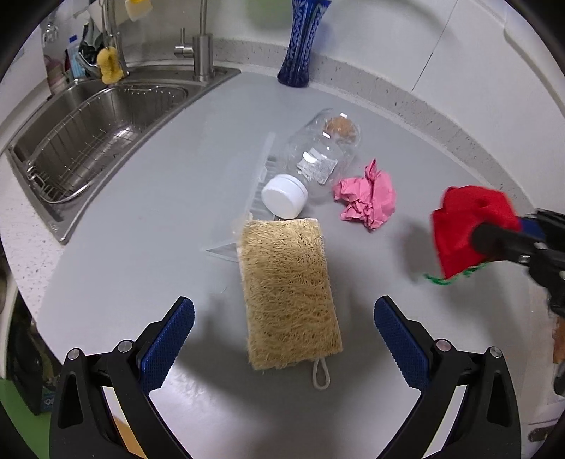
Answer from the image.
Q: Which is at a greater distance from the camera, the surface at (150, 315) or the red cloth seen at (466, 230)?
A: The surface at (150, 315) lies farther out.
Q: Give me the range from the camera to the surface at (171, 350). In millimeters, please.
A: That's 77 millimeters.
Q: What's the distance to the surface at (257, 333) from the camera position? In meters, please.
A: 0.124 meters or so.
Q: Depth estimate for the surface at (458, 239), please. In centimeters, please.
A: 10.0 centimeters or so.
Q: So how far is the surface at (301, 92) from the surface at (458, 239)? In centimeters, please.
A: Looks like 32.4 centimeters.
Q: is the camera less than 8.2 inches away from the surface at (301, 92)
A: No.
